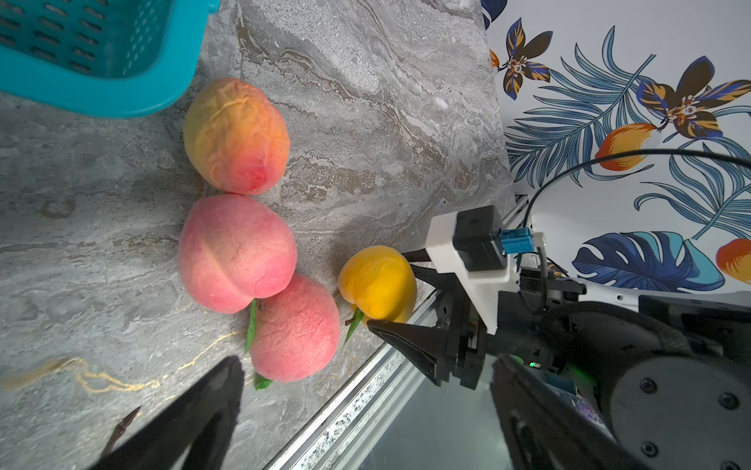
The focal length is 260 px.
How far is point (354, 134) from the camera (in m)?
0.303
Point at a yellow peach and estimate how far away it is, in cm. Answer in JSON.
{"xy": [378, 283], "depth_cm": 24.6}
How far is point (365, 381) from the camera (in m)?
0.312
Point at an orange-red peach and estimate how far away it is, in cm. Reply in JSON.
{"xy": [235, 136], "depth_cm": 16.2}
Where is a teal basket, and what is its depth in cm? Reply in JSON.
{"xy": [102, 82], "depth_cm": 9.9}
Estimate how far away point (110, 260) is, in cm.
17.5
